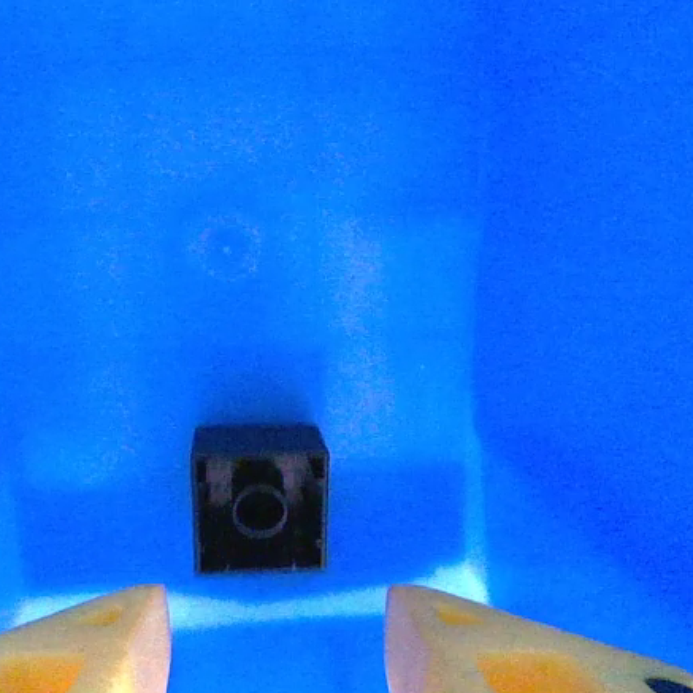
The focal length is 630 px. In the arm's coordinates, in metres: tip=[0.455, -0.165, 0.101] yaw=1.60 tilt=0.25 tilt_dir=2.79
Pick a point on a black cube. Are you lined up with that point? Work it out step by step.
Black cube: pixel (260, 476)
Going straight down, the gripper lands at: (253, 485)
Error right in the image ≈ 0.002 m
Error up in the image ≈ 0.002 m
Image right, in the arm's axes = (cos(yaw), sin(yaw)) = (cos(1.60), sin(1.60)) = (-0.029, 1.000)
Image up, in the arm's axes = (-sin(yaw), cos(yaw)) = (-1.000, -0.029)
Move = error right × image right + error up × image up = 0.002 × (-0.029, 1.000) + 0.002 × (-1.000, -0.029) = (-0.002, 0.002) m
Target = tip + move = (0.455, -0.165) + (-0.002, 0.002) = (0.453, -0.163) m
Length of the move = √((-0.002)² + 0.002²) = 0.003 m
Lined up (within 0.02 m)? 0.003 < 0.02, so yes
